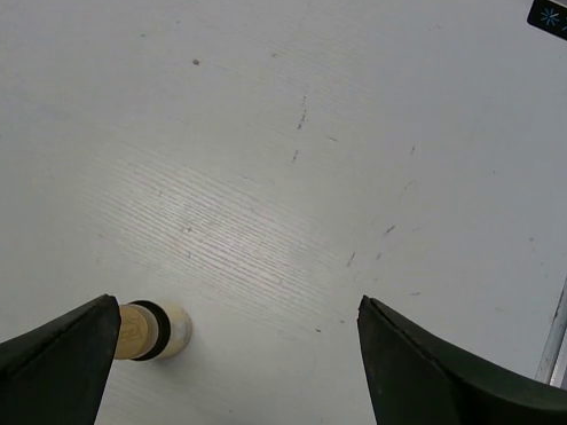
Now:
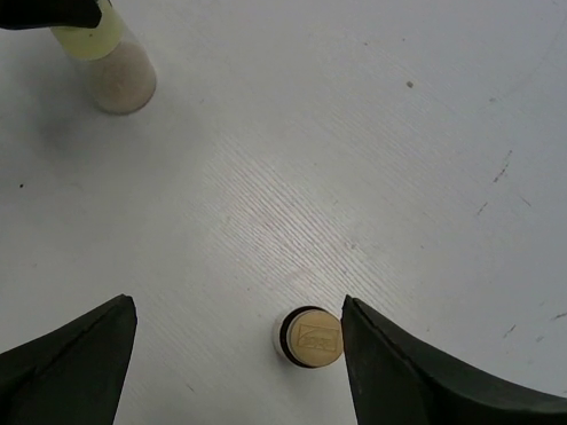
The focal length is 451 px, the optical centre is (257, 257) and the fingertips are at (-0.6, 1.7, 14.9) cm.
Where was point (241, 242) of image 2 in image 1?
[81, 261]
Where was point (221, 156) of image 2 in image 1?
[34, 184]
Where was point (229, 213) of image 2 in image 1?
[61, 237]
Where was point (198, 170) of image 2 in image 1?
[16, 205]
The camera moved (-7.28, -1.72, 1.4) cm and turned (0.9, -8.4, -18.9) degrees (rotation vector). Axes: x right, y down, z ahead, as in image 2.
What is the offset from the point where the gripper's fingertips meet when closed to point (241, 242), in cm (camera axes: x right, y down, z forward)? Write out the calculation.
Match in image 1: (81, 261)
Lens distortion: small
Corrected for the turn = (81, 261) rotated by (-0.9, 8.4, 18.9) degrees = (159, 223)
Shift in x = 159 - 241 = -82 px
Pixels from centre = 159 - 257 = -98 px
Depth = (focal length × move right - pixels from centre × move ahead) / shift = (451 × (-7.28) - (-98) × 1.4) / (-82) = (-3283.28 - (-137.2)) / (-82) = -3146.08 / (-82) = 38.4 cm
Right of the camera = (x - centre x) × depth / focal length = (241 - 257) × 38.4 / 451 = -1.4 cm
Down from the camera = (y - centre y) × depth / focal length = (242 - 257) × 38.4 / 451 = -1.3 cm
Offset = (right, down, depth) - fingertips = (-1.4, -1.3, 38.4) - (-0.6, 1.7, 14.9) = (-0.8, -3.0, 23.5) cm
Is that point where the fingertips would close? no
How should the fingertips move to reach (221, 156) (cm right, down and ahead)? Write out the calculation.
Match in image 1: (34, 184)
Lens distortion: small
Corrected for the turn = (34, 184) rotated by (-0.9, 8.4, 18.9) degrees = (142, 141)
Shift in x = 142 - 221 = -79 px
Pixels from centre = 142 - 257 = -115 px
Depth = (focal length × move right - pixels from centre × move ahead) / shift = (451 × (-7.28) - (-115) × 1.4) / (-79) = (-3283.28 - (-161)) / (-79) = -3122.28 / (-79) = 39.5 cm
Right of the camera = (x - centre x) × depth / focal length = (221 - 257) × 39.5 / 451 = -3.2 cm
Down from the camera = (y - centre y) × depth / focal length = (156 - 257) × 39.5 / 451 = -8.8 cm
Offset = (right, down, depth) - fingertips = (-3.2, -8.8, 39.5) - (-0.6, 1.7, 14.9) = (-2.6, -10.5, 24.6) cm
Is that point where the fingertips would close? no
